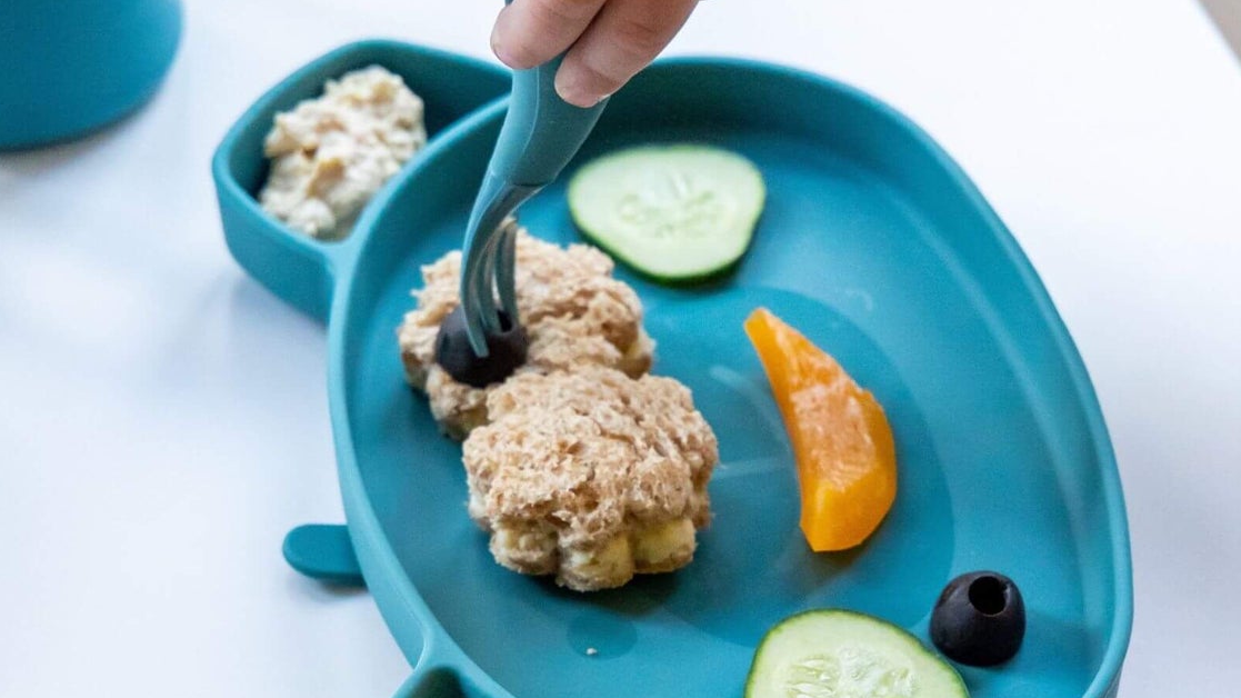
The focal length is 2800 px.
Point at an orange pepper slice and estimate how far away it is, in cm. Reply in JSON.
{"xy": [828, 436], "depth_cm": 59.3}
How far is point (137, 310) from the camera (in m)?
0.627
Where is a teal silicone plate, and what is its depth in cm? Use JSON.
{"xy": [754, 565], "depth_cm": 58.3}
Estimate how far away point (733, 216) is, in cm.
64.3
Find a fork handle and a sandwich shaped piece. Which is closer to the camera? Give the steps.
Fork handle: at (534, 89), depth ≈ 54.4 cm
Sandwich shaped piece: at (550, 322), depth ≈ 60.2 cm
Compare the depths: 54.4 < 60.2
Answer: fork handle
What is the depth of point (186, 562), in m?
0.579
